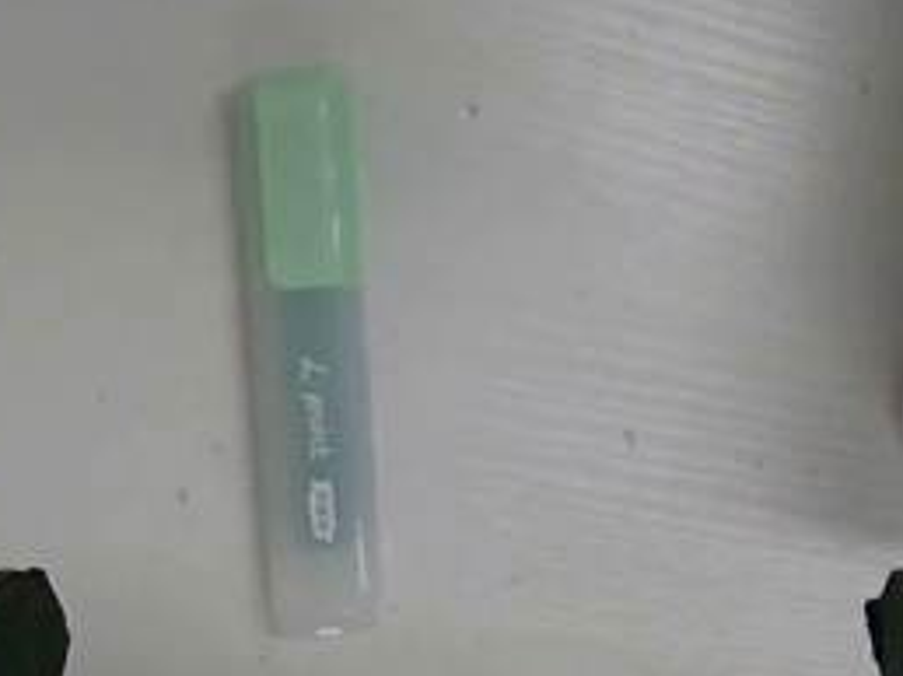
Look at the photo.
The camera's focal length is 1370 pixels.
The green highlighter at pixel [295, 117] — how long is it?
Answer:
11.9 cm
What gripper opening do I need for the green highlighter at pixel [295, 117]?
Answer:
2.4 cm
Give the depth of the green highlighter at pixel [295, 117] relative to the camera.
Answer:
27.9 cm
